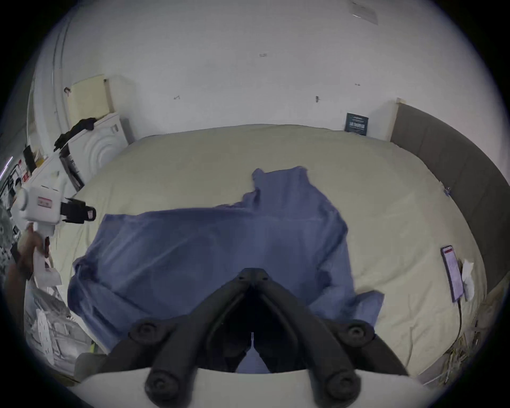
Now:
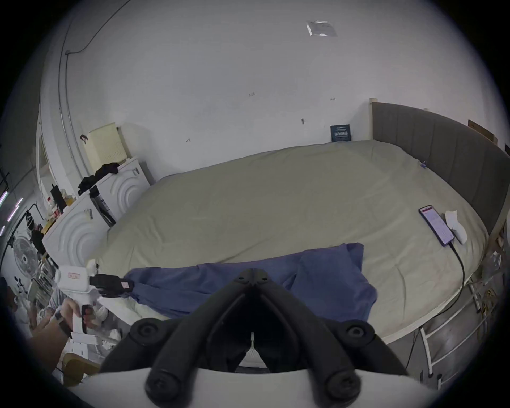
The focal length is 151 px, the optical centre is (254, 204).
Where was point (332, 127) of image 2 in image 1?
[349, 115]
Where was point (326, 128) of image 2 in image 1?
[342, 114]
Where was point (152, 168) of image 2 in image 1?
[135, 126]
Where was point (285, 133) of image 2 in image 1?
[292, 108]
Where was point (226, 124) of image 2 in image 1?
[224, 84]
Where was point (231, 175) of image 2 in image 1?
[216, 145]
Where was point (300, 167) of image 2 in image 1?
[306, 151]
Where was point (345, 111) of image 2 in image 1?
[368, 102]
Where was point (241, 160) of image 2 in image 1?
[234, 128]
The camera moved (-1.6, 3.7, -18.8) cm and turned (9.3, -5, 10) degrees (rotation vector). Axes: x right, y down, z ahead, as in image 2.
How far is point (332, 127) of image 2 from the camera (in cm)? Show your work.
Match in image 1: (349, 115)
Lens distortion: too large to triangulate
Depth ≈ 100.2 cm
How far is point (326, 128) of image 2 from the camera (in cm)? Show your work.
Match in image 1: (342, 114)
Lens distortion: too large to triangulate
Depth ≈ 101.6 cm
